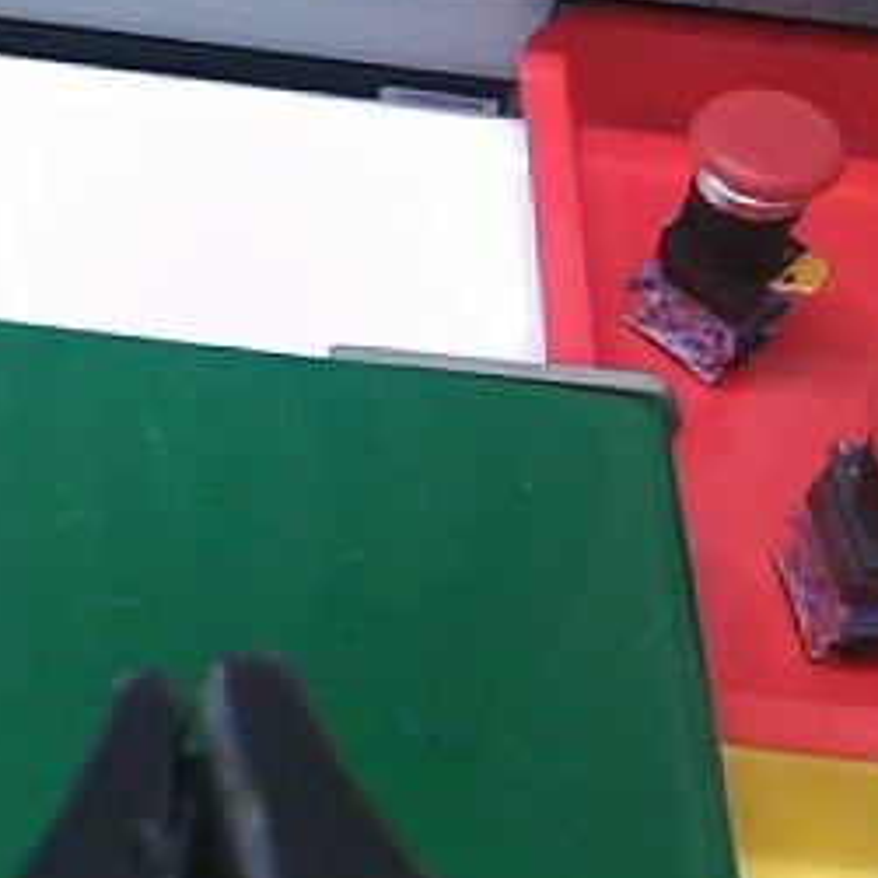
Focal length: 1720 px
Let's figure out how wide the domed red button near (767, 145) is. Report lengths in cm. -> That'd be about 3.6 cm.
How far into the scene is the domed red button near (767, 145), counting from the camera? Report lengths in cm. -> Estimated at 42.9 cm.
